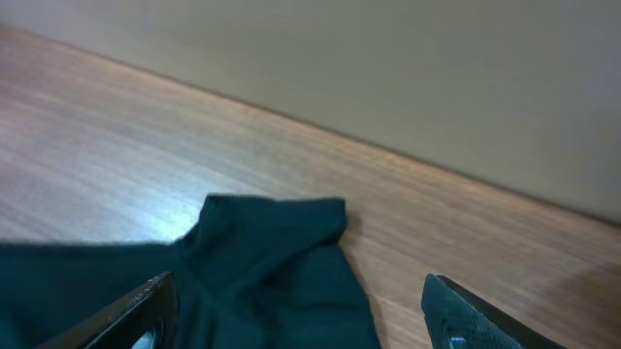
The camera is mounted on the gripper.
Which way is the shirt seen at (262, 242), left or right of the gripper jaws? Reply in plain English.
Relative to my fingers, the shirt seen at (262, 242) is on my left.
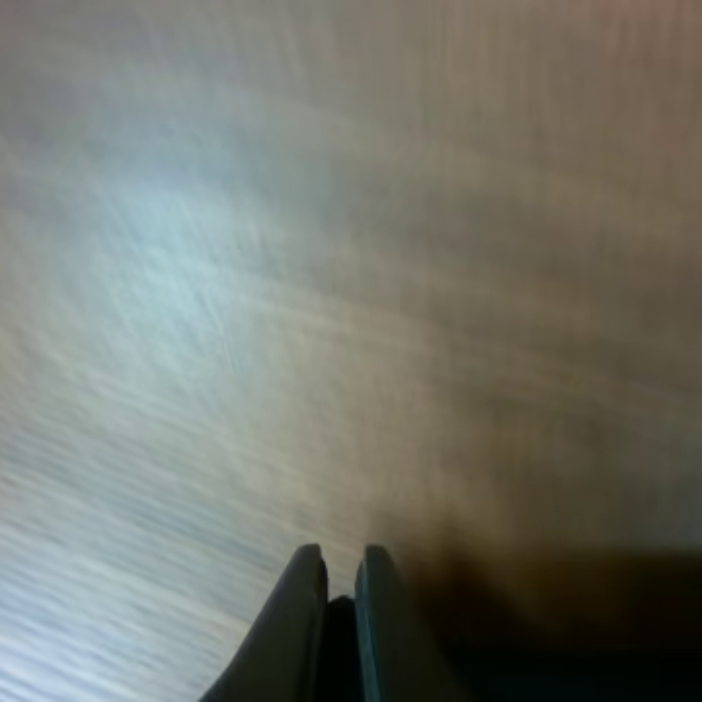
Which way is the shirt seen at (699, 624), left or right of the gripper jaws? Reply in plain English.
Relative to my fingers, the shirt seen at (699, 624) is on my right.
